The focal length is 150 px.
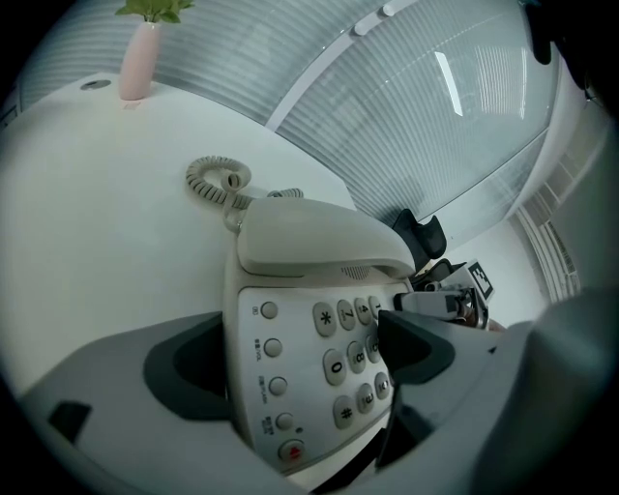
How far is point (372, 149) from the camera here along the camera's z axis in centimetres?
44.4

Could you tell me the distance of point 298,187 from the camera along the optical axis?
258mm

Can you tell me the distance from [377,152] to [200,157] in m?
0.548

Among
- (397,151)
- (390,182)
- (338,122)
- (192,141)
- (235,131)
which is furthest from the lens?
(390,182)

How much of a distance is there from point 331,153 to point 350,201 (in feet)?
0.635

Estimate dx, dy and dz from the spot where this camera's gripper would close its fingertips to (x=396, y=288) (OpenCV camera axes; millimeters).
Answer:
(90, -4, 41)

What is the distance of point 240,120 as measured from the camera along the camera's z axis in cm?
23.5

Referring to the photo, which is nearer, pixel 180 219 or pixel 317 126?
pixel 180 219

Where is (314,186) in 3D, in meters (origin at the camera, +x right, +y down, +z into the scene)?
(0.009, -0.132, 0.305)

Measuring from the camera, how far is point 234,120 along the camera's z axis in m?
0.222

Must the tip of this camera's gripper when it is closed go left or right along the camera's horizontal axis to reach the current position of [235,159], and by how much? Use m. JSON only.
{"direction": "left", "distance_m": 0.119}

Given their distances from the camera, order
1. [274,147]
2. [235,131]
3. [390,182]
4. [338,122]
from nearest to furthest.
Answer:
[235,131] < [274,147] < [338,122] < [390,182]

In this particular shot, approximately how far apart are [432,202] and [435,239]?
241 millimetres

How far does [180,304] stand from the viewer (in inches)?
3.21

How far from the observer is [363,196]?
0.658 m

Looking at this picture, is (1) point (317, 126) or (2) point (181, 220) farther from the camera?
(1) point (317, 126)

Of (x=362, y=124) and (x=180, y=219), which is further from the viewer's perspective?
(x=362, y=124)

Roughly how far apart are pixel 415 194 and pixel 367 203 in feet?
0.985

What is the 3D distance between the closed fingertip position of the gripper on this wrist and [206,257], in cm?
10.7

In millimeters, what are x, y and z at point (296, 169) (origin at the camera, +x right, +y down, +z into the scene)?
(-30, -162, 287)

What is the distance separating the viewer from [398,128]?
0.369 metres

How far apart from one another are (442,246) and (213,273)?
118.9cm

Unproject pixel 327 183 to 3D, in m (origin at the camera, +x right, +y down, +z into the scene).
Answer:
(0.044, -0.167, 0.365)

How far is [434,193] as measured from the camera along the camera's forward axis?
0.690 meters

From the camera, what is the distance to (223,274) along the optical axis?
114mm

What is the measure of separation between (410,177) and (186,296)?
829 millimetres
